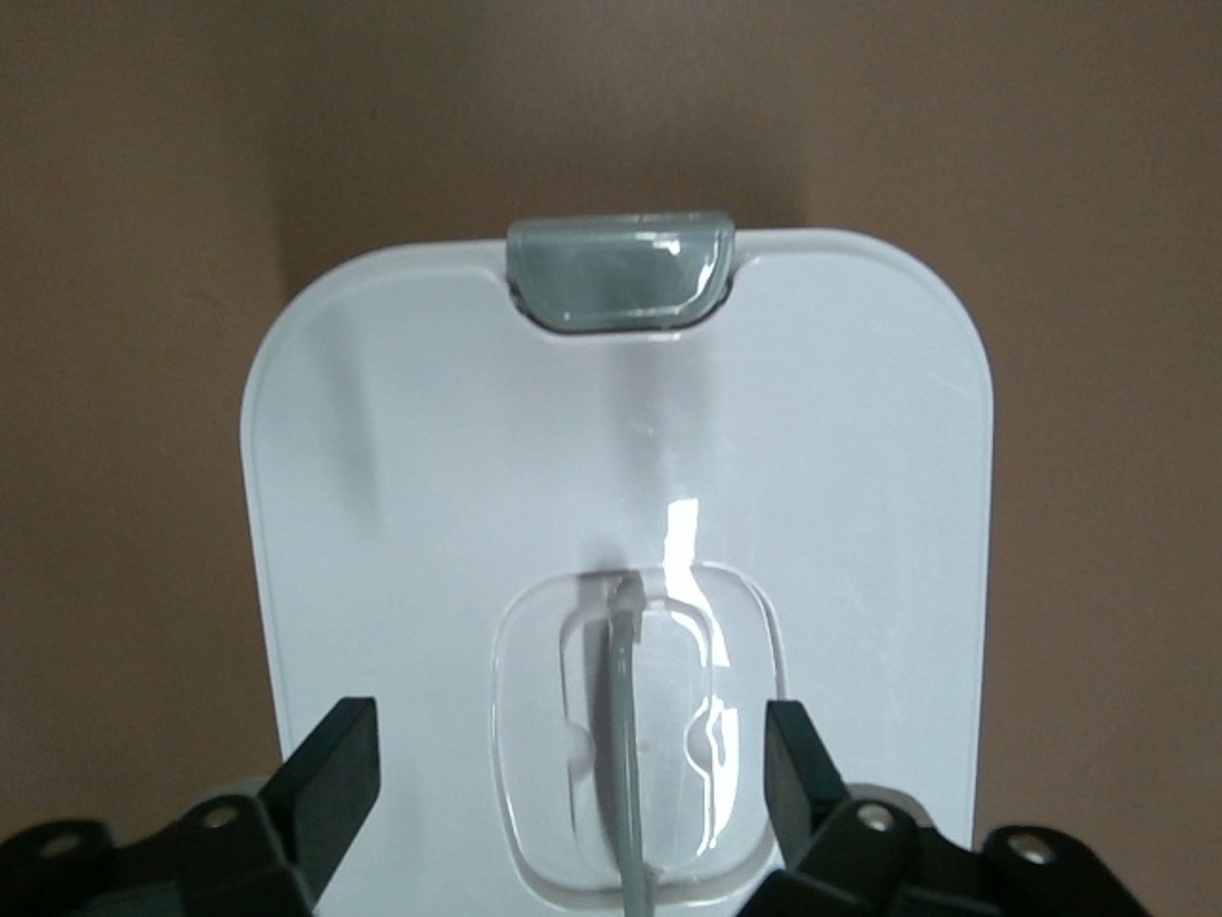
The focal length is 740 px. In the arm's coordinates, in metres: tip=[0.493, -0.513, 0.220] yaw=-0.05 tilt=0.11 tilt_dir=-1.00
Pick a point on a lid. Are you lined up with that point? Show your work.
Lid: pixel (569, 545)
Going straight down, the gripper lands at: (569, 620)
Offset right in the image ≈ 0.001 m
Offset up in the image ≈ 0.025 m
Image right, in the arm's axes = (cos(yaw), sin(yaw)) = (cos(-0.05), sin(-0.05)) = (0.999, -0.050)
Image up, in the arm's axes = (-sin(yaw), cos(yaw)) = (0.050, 0.999)
Move = offset right × image right + offset up × image up = 0.001 × (0.999, -0.050) + 0.025 × (0.050, 0.999) = (0.002, 0.025) m
New position = tip + move = (0.493, -0.513) + (0.002, 0.025) = (0.495, -0.488) m
Distance to move = √(0.002² + 0.025²) = 0.025 m
Lined up (within 0.02 m)? 0.025 ≥ 0.02, so no
